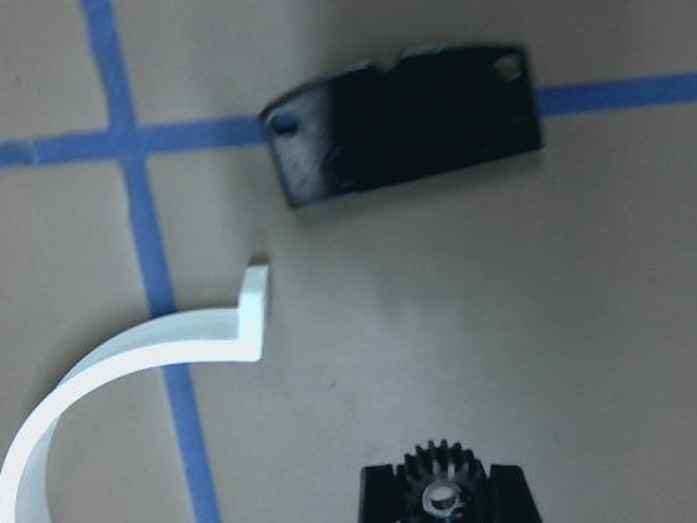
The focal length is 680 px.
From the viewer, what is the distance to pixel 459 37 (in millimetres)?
224

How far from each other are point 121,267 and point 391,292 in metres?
0.096

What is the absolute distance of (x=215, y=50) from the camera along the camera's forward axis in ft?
0.741

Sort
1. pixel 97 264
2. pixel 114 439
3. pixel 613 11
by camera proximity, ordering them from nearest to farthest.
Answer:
pixel 613 11 → pixel 97 264 → pixel 114 439

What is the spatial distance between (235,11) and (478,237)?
0.112m

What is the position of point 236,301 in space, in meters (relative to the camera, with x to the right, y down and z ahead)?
(-0.040, 0.014, 0.251)

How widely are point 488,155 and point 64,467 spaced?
7.84 inches

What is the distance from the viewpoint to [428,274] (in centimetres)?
24.8

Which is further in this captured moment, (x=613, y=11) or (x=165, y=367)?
(x=165, y=367)

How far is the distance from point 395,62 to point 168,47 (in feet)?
0.242

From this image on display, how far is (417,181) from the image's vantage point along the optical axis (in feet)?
0.781

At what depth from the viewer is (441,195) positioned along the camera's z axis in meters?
0.239

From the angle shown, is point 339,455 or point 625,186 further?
point 339,455

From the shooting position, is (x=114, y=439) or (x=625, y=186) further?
(x=114, y=439)

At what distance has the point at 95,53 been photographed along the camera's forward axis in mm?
227

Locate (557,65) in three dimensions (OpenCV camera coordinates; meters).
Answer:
(0.070, -0.066, 0.227)

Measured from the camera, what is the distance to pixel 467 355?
0.257 m

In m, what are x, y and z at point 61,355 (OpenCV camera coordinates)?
(-0.105, 0.035, 0.256)

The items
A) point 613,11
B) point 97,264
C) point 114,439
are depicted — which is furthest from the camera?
point 114,439

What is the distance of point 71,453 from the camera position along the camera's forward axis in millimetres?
268

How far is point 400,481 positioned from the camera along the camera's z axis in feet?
0.507

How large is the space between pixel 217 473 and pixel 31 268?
103 mm

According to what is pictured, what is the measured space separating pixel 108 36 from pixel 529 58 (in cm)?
13.8
